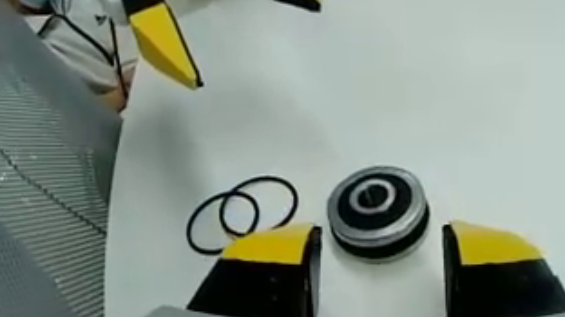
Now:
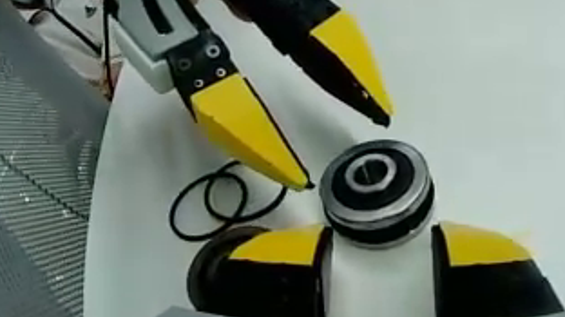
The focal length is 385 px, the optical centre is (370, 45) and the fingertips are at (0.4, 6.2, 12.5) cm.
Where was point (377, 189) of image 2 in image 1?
[378, 211]
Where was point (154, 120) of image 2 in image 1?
[168, 135]
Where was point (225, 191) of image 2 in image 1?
[239, 208]
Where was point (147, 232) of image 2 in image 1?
[164, 247]
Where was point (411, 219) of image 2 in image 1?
[408, 238]
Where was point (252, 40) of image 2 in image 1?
[258, 53]
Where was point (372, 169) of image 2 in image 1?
[374, 193]
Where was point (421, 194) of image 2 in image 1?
[417, 215]
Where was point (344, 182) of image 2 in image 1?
[349, 204]
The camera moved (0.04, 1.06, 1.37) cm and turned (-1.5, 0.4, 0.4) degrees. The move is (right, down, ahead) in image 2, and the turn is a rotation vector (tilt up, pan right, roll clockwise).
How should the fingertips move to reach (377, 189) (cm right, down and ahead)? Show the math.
In image 1: (378, 211)
Lens distortion: too large to triangulate
Depth ≈ 13.2 cm
Right of the camera ≈ 0.3 cm
Down from the camera ≈ 5.2 cm
From the fingertips = (right, down, depth) − fingertips = (0.3, 5.2, 13.2) − (0.4, 6.2, 12.5) = (-0.1, -1.0, 0.7) cm
Between the fingers? maybe
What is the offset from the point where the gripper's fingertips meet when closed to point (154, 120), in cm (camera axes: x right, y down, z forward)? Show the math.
In image 1: (168, 135)
Lens distortion: too large to triangulate
Depth ≈ 25.1 cm
Right of the camera ≈ -16.1 cm
Down from the camera ≈ 5.6 cm
From the fingertips = (right, down, depth) − fingertips = (-16.1, 5.6, 25.1) − (0.4, 6.2, 12.5) = (-16.5, -0.6, 12.6) cm
Between the fingers? no
